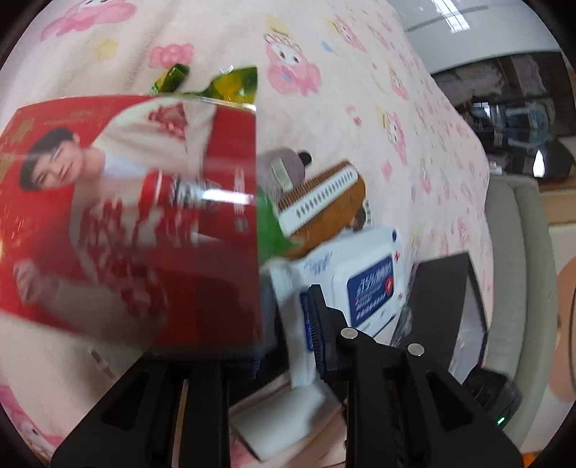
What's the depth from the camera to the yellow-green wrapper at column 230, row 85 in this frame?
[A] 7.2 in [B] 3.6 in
[B] 3.6 in
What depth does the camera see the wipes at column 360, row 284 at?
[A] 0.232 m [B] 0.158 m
[B] 0.158 m
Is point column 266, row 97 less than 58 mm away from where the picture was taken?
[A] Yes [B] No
[B] No
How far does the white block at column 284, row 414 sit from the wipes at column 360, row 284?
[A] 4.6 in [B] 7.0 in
[A] 4.6 in
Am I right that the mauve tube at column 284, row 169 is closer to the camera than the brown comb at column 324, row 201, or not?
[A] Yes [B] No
[A] Yes
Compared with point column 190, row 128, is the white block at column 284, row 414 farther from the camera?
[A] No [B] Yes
[B] Yes
